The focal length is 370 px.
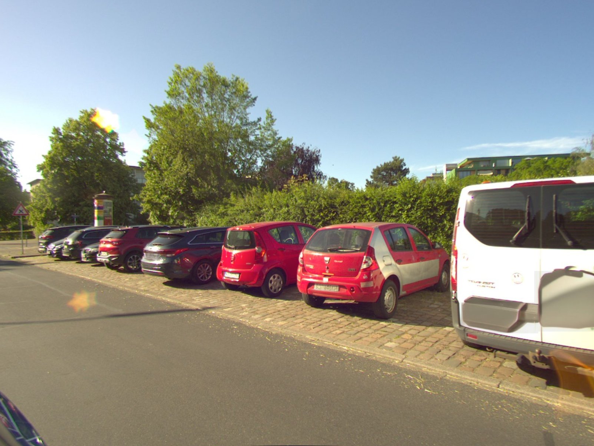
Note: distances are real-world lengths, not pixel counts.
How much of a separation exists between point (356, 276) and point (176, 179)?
60.3ft

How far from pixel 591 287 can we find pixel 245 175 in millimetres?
18806

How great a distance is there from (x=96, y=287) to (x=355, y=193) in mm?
8727

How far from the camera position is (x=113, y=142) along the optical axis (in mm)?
54612

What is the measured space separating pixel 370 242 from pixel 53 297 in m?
7.43

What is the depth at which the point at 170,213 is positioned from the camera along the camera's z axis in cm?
2237

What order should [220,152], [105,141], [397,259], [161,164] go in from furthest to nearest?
[105,141], [161,164], [220,152], [397,259]

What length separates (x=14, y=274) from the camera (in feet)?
43.5

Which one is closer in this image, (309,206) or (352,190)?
(352,190)

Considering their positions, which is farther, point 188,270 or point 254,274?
point 188,270

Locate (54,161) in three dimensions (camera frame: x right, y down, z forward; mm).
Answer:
(-32398, -8016, 49594)

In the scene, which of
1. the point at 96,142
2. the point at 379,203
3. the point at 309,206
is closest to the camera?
the point at 379,203

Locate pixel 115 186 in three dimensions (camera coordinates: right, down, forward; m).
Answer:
(-24.69, -4.88, 50.43)

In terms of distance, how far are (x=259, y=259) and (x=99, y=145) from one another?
52579 mm

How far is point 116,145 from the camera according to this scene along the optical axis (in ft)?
182

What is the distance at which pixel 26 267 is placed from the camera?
16.8m

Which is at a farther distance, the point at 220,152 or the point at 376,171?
the point at 376,171

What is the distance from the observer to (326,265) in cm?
606

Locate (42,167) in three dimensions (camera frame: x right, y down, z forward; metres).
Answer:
(-33.94, -7.21, 49.40)

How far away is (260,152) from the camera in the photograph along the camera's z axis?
20150mm

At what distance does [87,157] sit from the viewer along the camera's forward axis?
160ft

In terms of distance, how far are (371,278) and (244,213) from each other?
503 inches

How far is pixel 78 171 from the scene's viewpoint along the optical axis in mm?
50891
